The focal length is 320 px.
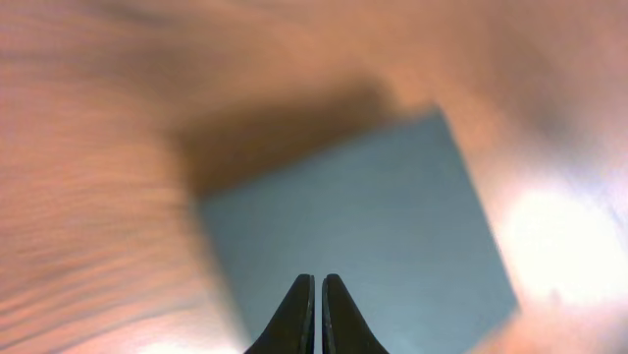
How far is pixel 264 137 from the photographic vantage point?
0.290m

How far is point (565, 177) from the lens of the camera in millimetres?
421

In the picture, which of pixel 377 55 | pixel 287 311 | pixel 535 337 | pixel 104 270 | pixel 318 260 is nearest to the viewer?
pixel 287 311

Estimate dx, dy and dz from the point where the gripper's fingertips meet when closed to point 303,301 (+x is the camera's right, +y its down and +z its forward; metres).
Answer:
(-0.002, -0.005, -0.021)

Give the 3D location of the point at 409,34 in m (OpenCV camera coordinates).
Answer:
(0.106, -0.162, 0.361)

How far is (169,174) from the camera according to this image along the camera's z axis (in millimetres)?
259

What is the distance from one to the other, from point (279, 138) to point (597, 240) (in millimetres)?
451

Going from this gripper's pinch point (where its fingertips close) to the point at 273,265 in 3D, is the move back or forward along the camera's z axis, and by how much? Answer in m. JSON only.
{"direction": "forward", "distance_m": 0.106}

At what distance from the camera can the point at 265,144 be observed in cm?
28.9

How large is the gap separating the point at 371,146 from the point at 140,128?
18.5 centimetres

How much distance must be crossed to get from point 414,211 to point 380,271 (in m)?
0.052

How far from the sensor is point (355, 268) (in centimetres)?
21.9

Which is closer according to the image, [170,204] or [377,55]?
[170,204]

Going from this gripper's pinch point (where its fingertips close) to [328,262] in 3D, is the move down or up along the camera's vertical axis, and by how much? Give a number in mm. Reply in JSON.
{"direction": "down", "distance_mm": 23}

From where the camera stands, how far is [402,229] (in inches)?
9.24

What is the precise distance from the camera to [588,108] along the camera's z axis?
1.495 ft

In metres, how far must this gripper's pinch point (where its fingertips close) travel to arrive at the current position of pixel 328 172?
0.133

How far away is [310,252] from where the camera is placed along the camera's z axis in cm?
21.0

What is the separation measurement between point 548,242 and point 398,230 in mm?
283

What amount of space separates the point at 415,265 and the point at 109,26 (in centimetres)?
30.7

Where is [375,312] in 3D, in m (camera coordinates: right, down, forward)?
(0.040, 0.093, 0.219)

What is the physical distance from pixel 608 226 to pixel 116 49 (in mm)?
621

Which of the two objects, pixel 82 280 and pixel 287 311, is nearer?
pixel 287 311

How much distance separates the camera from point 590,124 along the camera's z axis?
1.486 feet

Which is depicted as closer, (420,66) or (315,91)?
(315,91)

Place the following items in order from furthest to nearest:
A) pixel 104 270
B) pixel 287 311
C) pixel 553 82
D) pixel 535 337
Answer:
pixel 553 82 → pixel 535 337 → pixel 104 270 → pixel 287 311

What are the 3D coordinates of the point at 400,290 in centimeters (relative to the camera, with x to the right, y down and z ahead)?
(6.0, 8.1, 22.8)
